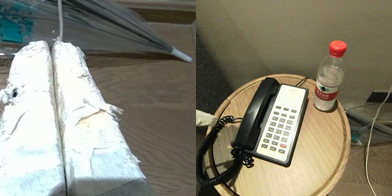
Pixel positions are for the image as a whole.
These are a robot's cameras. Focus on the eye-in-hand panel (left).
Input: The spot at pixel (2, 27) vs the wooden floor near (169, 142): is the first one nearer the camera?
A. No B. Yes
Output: B
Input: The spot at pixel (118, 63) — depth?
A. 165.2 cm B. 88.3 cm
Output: B
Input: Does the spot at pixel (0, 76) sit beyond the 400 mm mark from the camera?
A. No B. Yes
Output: B
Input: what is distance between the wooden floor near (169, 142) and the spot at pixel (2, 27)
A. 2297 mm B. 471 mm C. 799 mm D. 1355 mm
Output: B
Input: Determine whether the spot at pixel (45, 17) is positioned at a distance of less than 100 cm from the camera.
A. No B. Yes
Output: B
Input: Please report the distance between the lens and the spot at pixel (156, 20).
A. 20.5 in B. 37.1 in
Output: B
